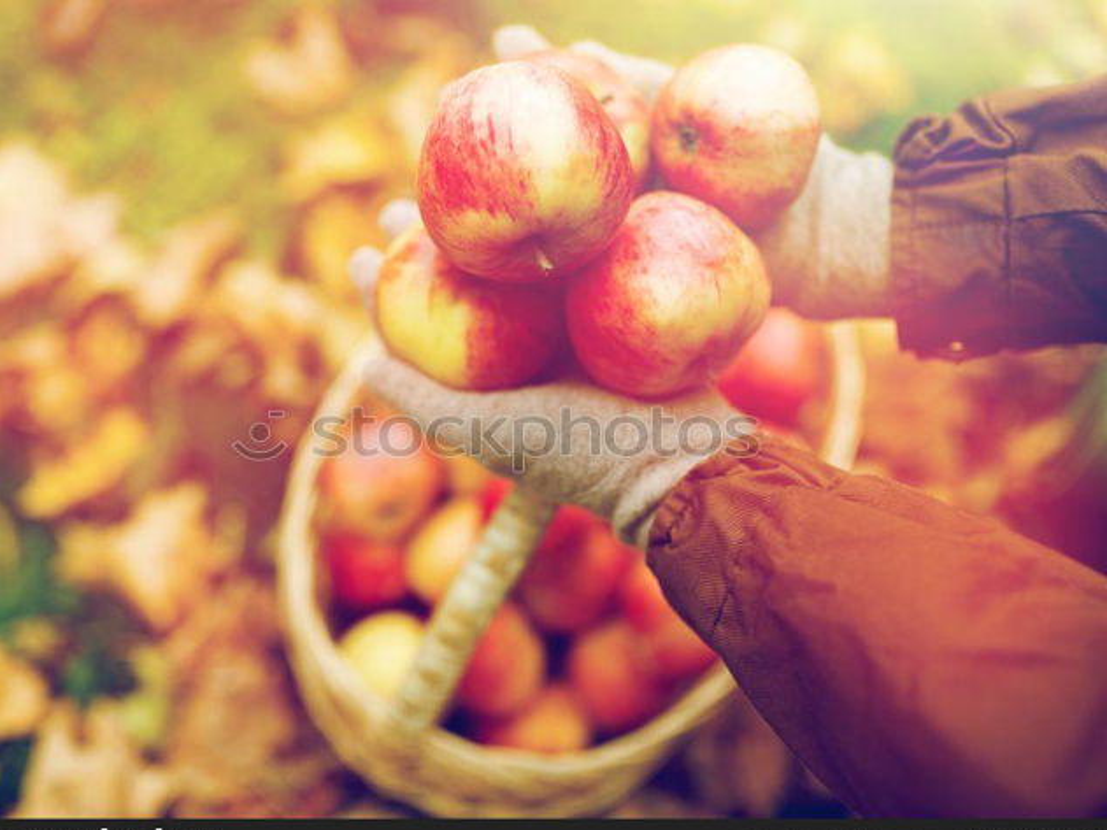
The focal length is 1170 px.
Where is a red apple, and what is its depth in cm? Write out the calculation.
Location: (521, 174)
Edge pixels: (493, 65), (548, 276)
Size in pixels = sqrt((548 - 493)**2 + (276 - 65)**2) = 218 px
Physical size ~ 8.1 cm
Distance = focal length * physical size / size in pixels = 1170 * 8.1 / 218 = 43.5 cm
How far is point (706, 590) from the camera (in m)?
0.43
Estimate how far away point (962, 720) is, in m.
0.35
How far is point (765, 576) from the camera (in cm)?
41.0
